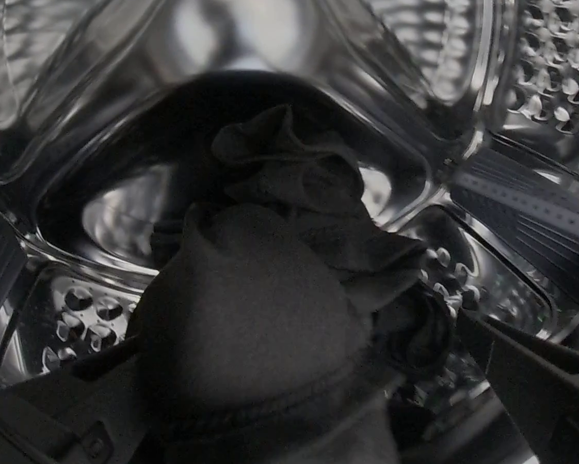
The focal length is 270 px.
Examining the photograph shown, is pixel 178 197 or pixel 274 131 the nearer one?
pixel 274 131

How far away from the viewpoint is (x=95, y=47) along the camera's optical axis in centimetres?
11.5

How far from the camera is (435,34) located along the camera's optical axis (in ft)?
0.554

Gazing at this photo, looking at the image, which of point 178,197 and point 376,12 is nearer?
point 376,12

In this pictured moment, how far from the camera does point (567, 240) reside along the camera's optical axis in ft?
0.417

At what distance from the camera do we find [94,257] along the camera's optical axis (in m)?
0.220

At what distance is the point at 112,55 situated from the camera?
119mm

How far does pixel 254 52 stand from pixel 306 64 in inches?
1.35

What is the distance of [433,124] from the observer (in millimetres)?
218

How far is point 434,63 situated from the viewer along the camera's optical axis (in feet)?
0.607

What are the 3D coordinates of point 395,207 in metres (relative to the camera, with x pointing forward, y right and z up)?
(0.267, 0.110, 0.024)

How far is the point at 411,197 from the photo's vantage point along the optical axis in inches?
10.40

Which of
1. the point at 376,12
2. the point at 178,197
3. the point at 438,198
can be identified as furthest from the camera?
the point at 438,198

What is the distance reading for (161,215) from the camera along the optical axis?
0.214 metres

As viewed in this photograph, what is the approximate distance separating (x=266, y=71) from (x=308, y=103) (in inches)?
1.45

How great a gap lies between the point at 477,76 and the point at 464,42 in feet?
0.134

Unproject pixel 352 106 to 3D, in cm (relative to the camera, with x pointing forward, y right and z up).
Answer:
(17.7, 4.5, 9.1)

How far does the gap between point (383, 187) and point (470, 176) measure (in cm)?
8.7

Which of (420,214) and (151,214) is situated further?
(420,214)

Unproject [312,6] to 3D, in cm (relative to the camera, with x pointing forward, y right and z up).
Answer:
(12.2, 1.0, 13.1)

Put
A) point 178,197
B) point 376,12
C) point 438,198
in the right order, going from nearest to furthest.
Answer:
point 376,12, point 178,197, point 438,198

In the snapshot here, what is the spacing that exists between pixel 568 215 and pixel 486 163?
101 mm

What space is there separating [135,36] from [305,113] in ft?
0.381
